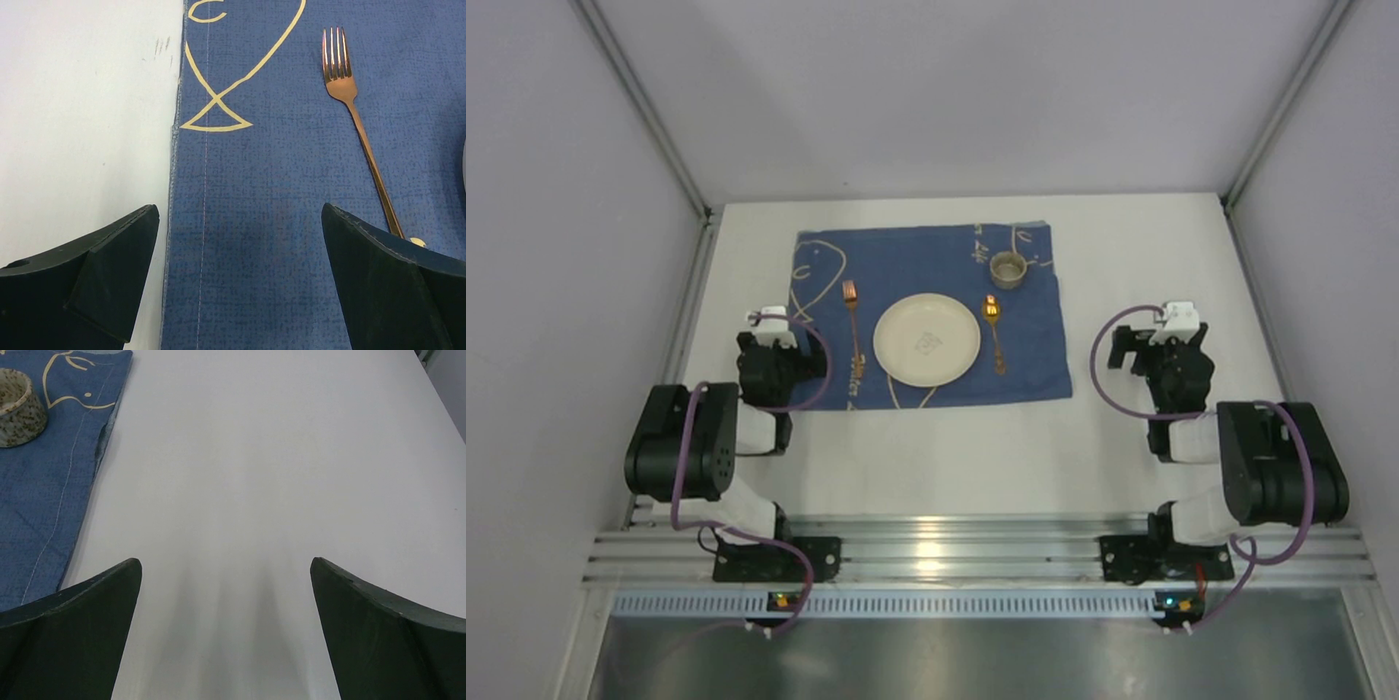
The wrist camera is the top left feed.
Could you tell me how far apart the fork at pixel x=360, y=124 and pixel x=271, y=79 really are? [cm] Roughly 7.6 centimeters
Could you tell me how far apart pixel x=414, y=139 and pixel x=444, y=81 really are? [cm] Roughly 6.8 centimeters
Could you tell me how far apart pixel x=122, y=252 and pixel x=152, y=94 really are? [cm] Roughly 14.8 centimeters
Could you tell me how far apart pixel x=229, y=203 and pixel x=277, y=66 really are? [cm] Roughly 12.2 centimeters
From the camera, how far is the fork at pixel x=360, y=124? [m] Roughly 0.208 meters
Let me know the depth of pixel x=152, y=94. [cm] Roughly 22.0 centimeters
